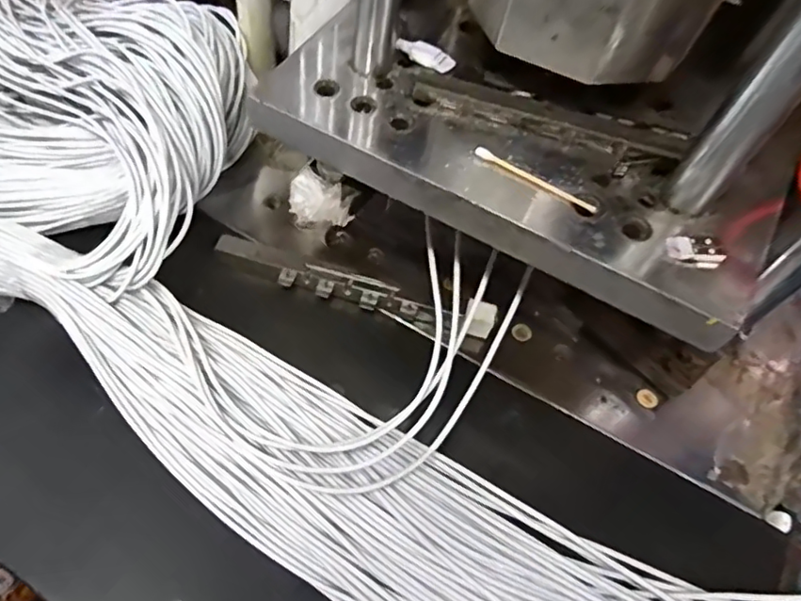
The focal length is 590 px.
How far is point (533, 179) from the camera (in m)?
0.309
